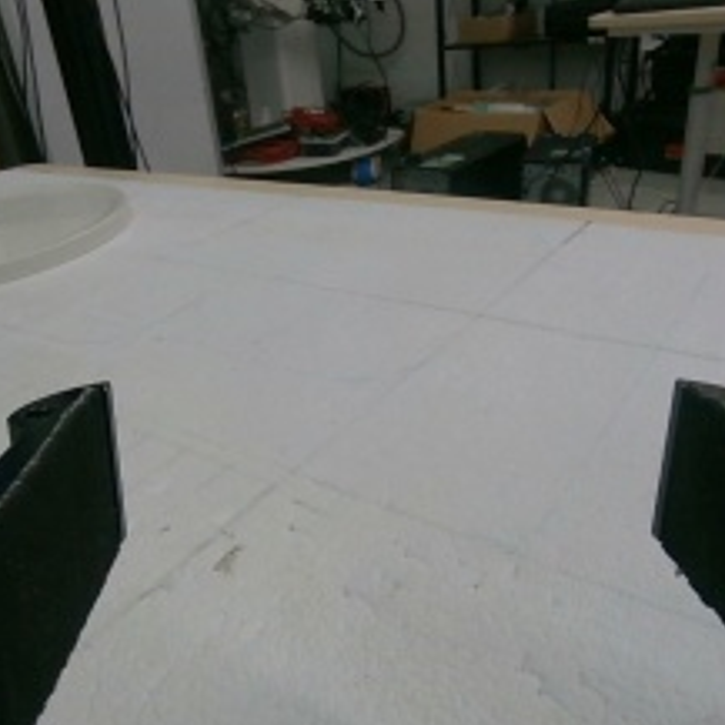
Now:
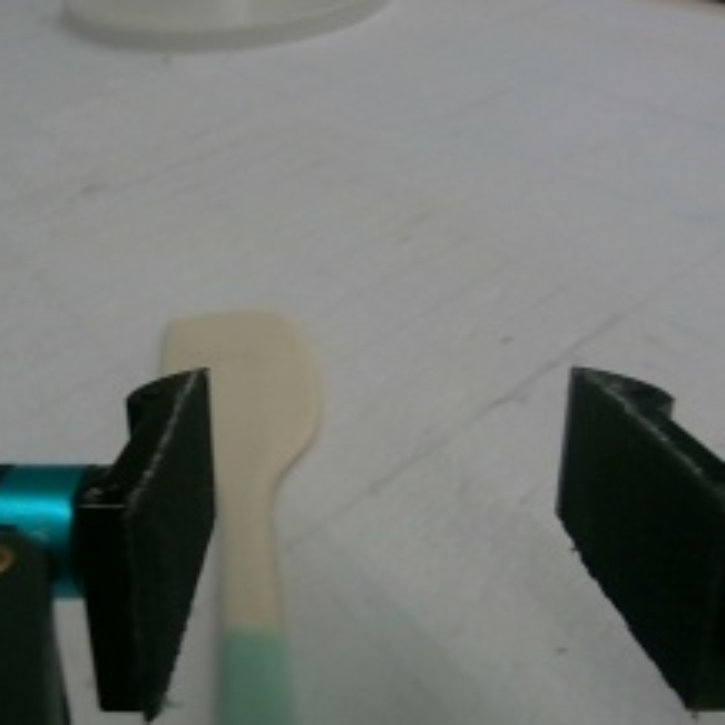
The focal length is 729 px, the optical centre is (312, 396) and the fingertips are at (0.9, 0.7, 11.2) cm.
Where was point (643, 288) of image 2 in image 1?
[299, 454]
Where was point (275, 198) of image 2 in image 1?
out of view
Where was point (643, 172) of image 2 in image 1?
[315, 346]
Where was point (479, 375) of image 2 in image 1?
[133, 570]
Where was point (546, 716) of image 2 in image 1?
out of view
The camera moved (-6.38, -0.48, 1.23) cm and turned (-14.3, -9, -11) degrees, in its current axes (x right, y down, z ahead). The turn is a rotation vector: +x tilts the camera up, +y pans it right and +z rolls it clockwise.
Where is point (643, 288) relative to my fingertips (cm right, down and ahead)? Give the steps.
Same point in image 1: (299, 454)
Lens distortion: small
Without the rotation = (299, 454) rotated by (14.3, 9, 11) degrees = (421, 279)
Disparity in x = 421 - 643 = -222 px
Pixels from centre = 421 - 312 = 109 px
Depth = (focal length × move right - pixels from centre × move ahead) / disparity = (729 × (-6.38) - 109 × 1.23) / (-222) = (-4651.02 - 134.07) / (-222) = -4785.09 / (-222) = 21.6 cm
Right of the camera = (x - centre x) × depth / focal length = (643 - 312) × 21.6 / 729 = 9.8 cm
Down from the camera = (y - centre y) × depth / focal length = (288 - 396) × 21.6 / 729 = -3.2 cm
Offset = (right, down, depth) - fingertips = (9.8, -3.2, 21.6) - (0.9, 0.7, 11.2) = (8.9, -3.9, 10.4) cm
Between the fingers? no
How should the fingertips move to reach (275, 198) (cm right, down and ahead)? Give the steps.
Same point in image 1: out of view, so can't triangulate
Depth by eye ≈ 26.9 cm
Right of the camera = (x - centre x) × depth / focal length = (275 - 312) × 26.9 / 729 = -1.4 cm
Down from the camera = (y - centre y) × depth / focal length = (198 - 396) × 26.9 / 729 = -7.3 cm
Offset = (right, down, depth) - fingertips = (-1.4, -7.3, 26.9) - (0.9, 0.7, 11.2) = (-2.3, -8.0, 15.7) cm
Between the fingers? no
